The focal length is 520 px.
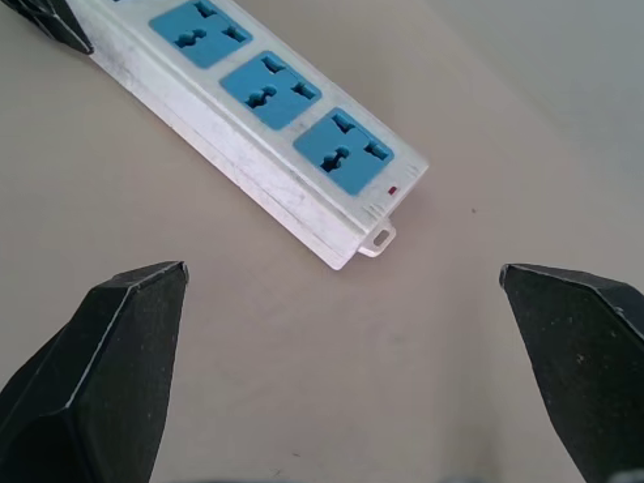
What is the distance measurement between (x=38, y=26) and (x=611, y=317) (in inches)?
9.85

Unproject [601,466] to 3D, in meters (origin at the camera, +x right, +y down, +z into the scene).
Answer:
(0.040, 0.032, 0.075)

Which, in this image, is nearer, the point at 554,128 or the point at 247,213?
the point at 247,213

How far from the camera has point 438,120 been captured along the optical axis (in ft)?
0.989

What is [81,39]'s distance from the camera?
0.216 m

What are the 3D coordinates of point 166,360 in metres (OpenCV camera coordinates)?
(-0.028, 0.021, 0.091)

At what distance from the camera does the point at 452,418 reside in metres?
0.218

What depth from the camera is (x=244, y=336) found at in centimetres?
20.5

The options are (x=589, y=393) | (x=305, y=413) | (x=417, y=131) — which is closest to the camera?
(x=589, y=393)

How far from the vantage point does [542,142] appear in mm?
329

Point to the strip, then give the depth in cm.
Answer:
(265,92), 22.1 cm

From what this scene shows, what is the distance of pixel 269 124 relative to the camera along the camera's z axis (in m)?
0.210

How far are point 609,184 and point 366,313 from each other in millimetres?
208

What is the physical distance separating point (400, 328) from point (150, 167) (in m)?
0.131

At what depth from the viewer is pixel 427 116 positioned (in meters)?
0.300

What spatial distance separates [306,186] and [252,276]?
4.5 cm

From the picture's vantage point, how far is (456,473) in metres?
0.208

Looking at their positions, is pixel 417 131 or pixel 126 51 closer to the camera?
pixel 126 51
